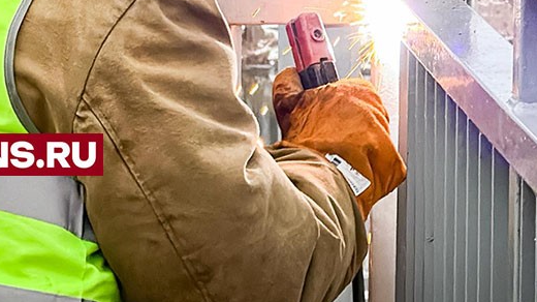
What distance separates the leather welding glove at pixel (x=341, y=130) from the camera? Around 232.6 cm.
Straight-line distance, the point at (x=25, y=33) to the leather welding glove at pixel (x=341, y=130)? It's about 52.4 cm.
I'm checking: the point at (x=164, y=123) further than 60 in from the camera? yep
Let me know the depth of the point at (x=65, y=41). Depth: 195.8 cm.
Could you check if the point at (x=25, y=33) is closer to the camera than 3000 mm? yep
